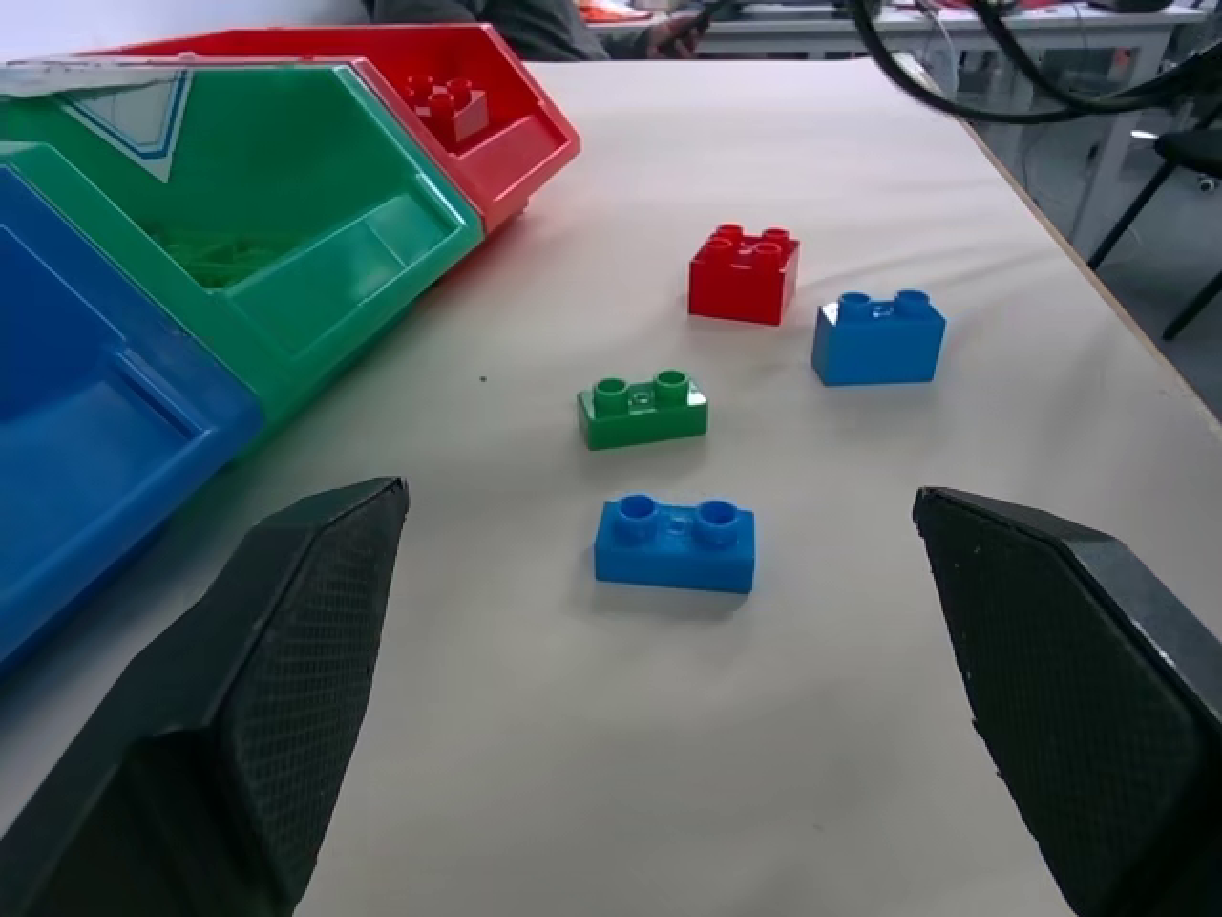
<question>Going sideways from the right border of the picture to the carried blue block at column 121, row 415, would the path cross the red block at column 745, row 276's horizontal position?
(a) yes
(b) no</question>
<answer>(a)</answer>
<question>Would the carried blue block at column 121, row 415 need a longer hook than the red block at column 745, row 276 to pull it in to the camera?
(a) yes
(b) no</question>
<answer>(b)</answer>
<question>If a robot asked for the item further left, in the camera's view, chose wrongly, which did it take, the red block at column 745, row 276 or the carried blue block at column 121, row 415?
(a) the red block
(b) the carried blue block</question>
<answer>(a)</answer>
